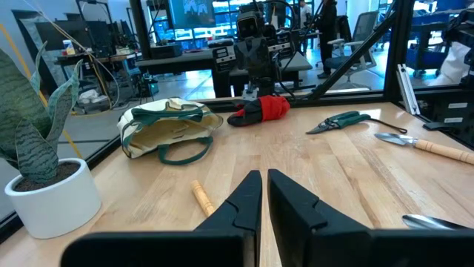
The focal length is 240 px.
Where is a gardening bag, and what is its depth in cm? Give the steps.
Position in the image: (167, 122)
Edge pixels: (119, 122), (211, 137)
Size in pixels = sqrt((211 - 119)^2 + (137 - 122)^2) = 93 px
Physical size: about 20.5 cm
Depth = focal length * physical size / size in pixels = 240 * 20.5 / 93 = 52.9 cm
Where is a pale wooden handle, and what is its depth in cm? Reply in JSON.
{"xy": [449, 152], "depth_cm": 40.1}
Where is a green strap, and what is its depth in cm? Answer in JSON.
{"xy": [206, 140], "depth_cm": 56.0}
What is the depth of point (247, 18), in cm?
52.8
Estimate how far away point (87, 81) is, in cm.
431.2
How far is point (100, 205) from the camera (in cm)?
37.5
